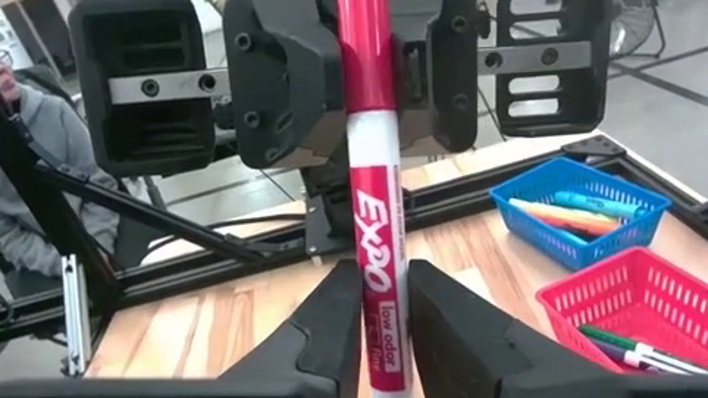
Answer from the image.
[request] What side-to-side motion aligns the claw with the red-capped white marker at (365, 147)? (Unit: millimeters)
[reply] 4mm left
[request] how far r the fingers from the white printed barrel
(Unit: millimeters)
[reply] roughly 8mm
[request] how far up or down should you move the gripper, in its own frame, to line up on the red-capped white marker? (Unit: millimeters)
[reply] 29mm up
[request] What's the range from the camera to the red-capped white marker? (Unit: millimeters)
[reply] roughly 101mm
